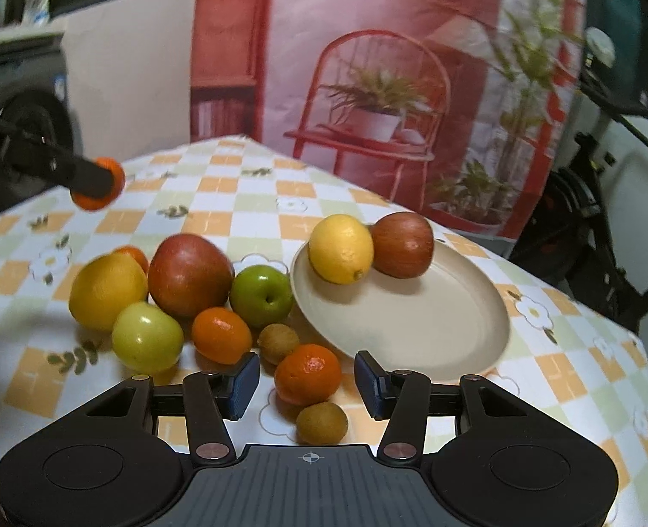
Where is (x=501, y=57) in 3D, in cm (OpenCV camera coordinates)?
(55.7, -64.7, 72.1)

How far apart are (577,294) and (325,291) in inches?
46.19

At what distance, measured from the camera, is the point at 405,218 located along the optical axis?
277mm

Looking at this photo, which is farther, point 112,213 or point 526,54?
point 526,54

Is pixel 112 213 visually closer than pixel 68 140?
Yes

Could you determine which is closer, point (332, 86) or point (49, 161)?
point (49, 161)

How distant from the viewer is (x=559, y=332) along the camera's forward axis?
27.9cm

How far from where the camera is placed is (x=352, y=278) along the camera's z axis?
255mm

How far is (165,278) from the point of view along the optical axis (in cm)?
19.2

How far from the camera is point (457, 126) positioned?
86.8 centimetres

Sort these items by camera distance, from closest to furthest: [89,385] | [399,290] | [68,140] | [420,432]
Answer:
[420,432], [89,385], [399,290], [68,140]

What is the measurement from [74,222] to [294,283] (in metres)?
0.301

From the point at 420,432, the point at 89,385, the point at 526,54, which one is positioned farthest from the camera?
the point at 526,54

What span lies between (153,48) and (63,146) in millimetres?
506

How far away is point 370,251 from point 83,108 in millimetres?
1345

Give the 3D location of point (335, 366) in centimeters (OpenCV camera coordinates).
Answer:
(0.7, 5.9, 17.7)

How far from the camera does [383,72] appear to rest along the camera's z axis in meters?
0.761

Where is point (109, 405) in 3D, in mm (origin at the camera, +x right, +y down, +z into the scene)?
(-58, 38, 65)

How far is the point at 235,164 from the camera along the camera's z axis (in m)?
0.498

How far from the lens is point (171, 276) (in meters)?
0.192

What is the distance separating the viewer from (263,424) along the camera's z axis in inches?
6.67

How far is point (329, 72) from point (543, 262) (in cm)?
106.2

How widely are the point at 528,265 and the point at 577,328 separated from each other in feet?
3.406
